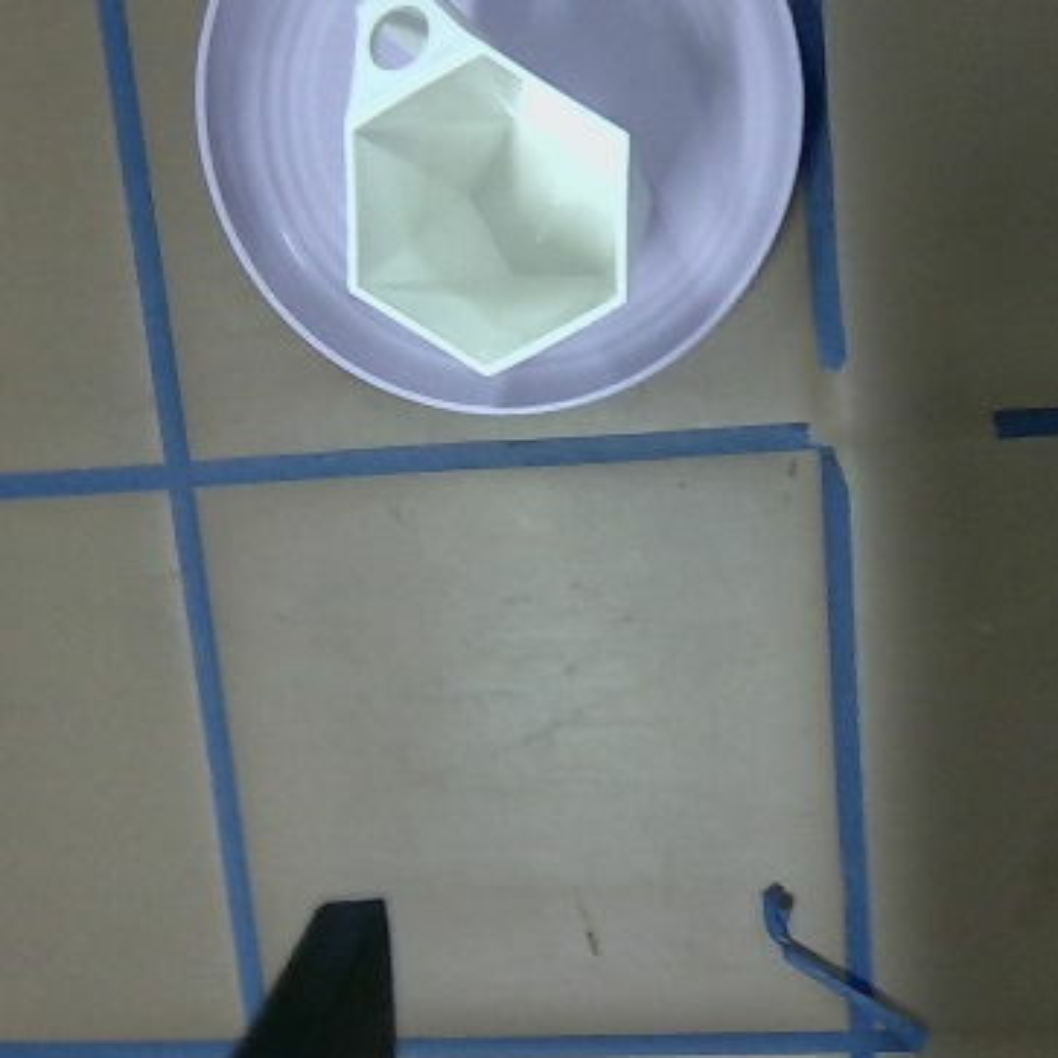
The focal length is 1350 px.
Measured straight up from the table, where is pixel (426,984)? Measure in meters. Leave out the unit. 0.000
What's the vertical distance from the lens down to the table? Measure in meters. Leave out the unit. 0.464
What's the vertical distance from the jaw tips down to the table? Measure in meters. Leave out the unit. 0.318
